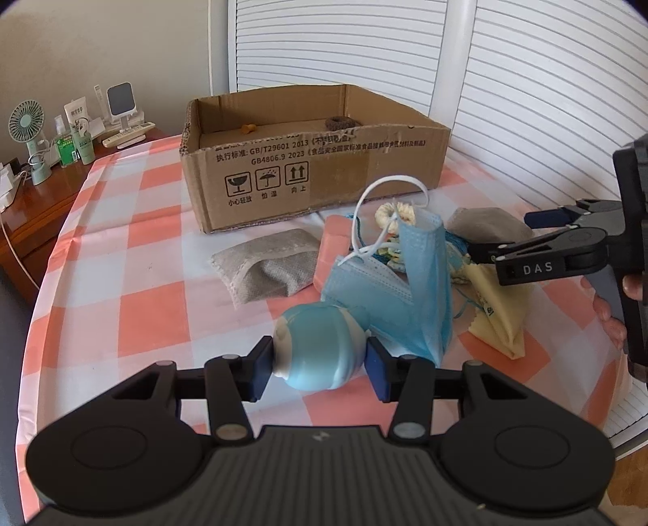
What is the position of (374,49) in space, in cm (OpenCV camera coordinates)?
(11.0, -46.4, 50.0)

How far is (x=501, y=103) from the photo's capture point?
367 mm

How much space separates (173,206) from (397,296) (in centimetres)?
23.7

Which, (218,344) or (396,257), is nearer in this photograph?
(218,344)

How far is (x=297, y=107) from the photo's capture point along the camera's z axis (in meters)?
0.42

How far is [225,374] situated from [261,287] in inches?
4.34

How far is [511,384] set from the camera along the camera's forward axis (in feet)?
0.24

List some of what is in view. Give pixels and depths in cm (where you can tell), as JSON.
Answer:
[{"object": "yellow cloth", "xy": [502, 312], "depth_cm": 17.2}, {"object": "small fan", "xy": [26, 126]}, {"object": "open cardboard box", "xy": [308, 170], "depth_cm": 24.1}, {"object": "blue face mask", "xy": [421, 283], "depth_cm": 13.7}, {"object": "grey pouch", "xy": [271, 271], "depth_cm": 20.1}, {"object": "brown scrunchie", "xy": [338, 124]}]

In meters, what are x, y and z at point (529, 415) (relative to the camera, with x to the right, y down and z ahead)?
(0.052, 0.036, 0.056)

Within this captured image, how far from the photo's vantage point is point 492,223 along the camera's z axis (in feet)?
0.83

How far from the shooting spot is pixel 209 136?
38.7 centimetres

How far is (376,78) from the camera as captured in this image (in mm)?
538

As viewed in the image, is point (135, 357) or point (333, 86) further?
point (333, 86)

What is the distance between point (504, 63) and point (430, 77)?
0.16m

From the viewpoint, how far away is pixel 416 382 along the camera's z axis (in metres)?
0.08

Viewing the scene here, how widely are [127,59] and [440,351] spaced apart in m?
1.04

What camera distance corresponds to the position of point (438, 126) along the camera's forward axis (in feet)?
0.89
